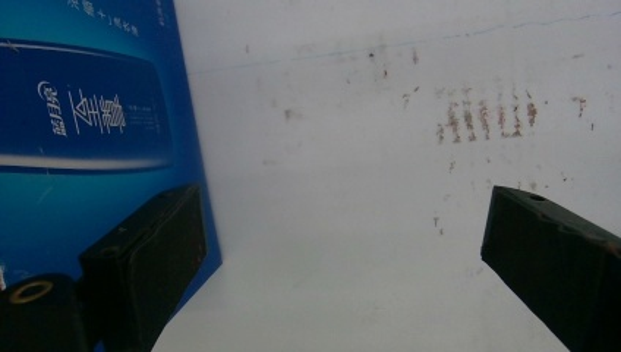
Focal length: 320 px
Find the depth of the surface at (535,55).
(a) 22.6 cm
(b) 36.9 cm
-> a
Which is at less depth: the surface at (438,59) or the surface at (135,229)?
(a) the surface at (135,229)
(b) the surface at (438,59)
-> a
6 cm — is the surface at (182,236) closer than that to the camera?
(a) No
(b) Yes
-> a
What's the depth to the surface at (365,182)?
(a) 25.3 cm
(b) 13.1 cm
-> a
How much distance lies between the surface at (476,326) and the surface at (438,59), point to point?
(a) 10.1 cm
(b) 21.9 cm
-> b
